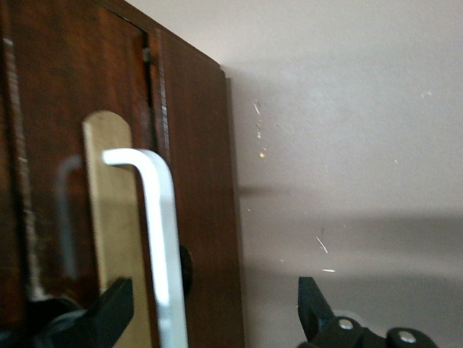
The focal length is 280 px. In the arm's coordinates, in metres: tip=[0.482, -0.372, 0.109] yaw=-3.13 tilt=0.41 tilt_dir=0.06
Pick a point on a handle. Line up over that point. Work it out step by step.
Handle: pixel (163, 240)
Going straight down, the gripper lands at: (270, 230)
Error right in the picture ≈ -0.010 m
Error up in the picture ≈ 0.036 m, ignoring height (the point only appears below the landing spot because of the viewpoint)
Picture right, in the arm's axes = (cos(yaw), sin(yaw)) = (cos(-3.13), sin(-3.13)) = (-1.000, -0.012)
Picture up, in the arm's axes = (-sin(yaw), cos(yaw)) = (0.012, -1.000)
Move = error right × picture right + error up × picture up = -0.010 × (-1.000, -0.012) + 0.036 × (0.012, -1.000) = (0.010, -0.036) m
Goal = tip + move = (0.482, -0.372) + (0.010, -0.036) = (0.492, -0.408) m
Distance to move = √(0.010² + (-0.036)²) = 0.037 m
Lined up already (within 0.02 m)? 0.037 ≥ 0.02, so no
